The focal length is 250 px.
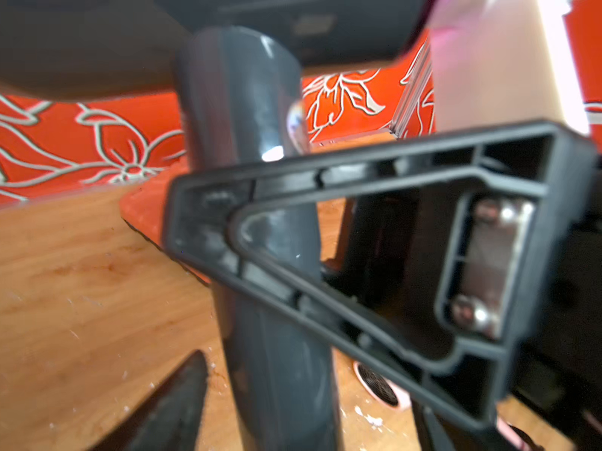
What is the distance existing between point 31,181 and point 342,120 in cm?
59.1

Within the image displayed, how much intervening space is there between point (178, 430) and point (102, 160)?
18.41 inches

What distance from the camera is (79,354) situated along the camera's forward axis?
0.974 feet

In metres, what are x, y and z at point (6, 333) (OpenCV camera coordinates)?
(-0.335, 0.115, 0.299)

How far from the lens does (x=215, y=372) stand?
0.306m

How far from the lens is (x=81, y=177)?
417mm

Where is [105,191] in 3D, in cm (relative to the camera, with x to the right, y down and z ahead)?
(-32.8, -5.4, 43.0)

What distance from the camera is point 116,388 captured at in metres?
0.284

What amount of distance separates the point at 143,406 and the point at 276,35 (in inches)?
3.73

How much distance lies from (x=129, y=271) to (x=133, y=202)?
0.092 metres

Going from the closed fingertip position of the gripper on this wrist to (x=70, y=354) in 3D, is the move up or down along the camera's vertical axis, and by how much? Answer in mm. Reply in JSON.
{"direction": "down", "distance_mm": 89}

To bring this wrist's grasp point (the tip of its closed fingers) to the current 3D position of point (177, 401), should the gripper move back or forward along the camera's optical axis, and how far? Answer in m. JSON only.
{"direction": "back", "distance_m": 0.021}

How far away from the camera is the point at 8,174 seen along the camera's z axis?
0.368 metres

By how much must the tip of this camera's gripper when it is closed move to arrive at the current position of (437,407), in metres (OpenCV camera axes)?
(0.032, -0.005, -0.033)

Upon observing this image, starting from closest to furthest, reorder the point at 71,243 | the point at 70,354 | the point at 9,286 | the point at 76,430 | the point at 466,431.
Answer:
the point at 466,431, the point at 76,430, the point at 70,354, the point at 9,286, the point at 71,243

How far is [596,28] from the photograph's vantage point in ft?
1.301

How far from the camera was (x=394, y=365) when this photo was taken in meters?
0.062

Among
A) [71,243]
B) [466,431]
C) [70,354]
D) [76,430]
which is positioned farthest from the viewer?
[71,243]

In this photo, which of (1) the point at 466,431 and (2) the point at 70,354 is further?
(2) the point at 70,354

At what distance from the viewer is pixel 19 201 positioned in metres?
0.393

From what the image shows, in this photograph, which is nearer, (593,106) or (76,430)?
(76,430)

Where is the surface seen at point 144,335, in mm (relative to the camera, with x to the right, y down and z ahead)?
(-192, 126, 319)

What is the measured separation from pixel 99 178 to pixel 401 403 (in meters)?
0.551

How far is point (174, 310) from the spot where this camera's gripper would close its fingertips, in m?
0.303

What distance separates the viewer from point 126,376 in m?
0.291

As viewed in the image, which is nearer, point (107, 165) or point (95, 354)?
point (95, 354)

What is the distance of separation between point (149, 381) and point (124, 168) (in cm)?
32.5
